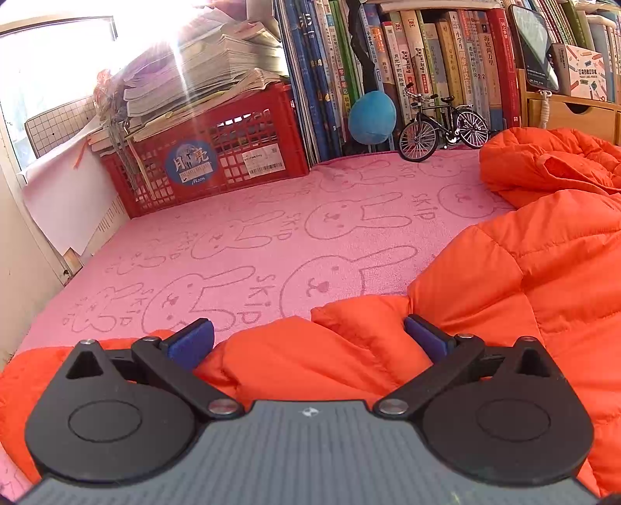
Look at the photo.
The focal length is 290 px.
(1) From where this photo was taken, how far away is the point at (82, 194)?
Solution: 391 millimeters
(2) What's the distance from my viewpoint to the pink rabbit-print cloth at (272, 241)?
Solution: 276 millimeters
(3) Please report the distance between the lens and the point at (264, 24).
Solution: 314 millimeters
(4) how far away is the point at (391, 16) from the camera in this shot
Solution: 313 millimeters
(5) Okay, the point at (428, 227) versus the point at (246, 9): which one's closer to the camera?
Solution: the point at (428, 227)
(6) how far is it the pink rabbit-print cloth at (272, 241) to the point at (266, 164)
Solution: 191 millimeters
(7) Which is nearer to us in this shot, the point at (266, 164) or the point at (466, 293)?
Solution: the point at (466, 293)
